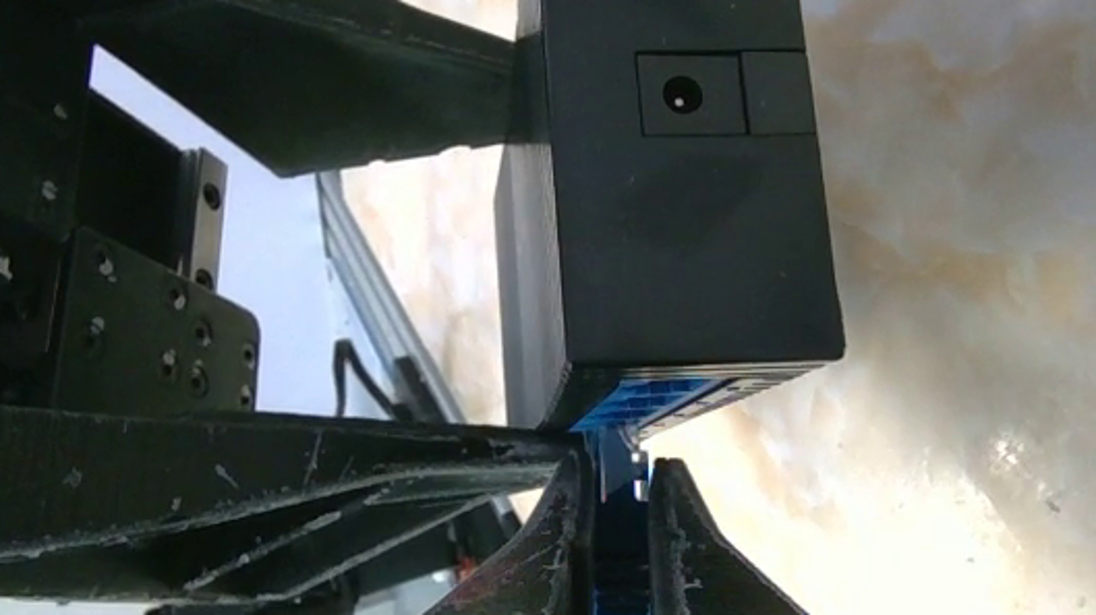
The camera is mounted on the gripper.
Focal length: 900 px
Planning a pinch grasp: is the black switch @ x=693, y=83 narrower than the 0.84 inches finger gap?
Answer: Yes
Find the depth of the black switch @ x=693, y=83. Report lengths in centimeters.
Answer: 9 centimeters
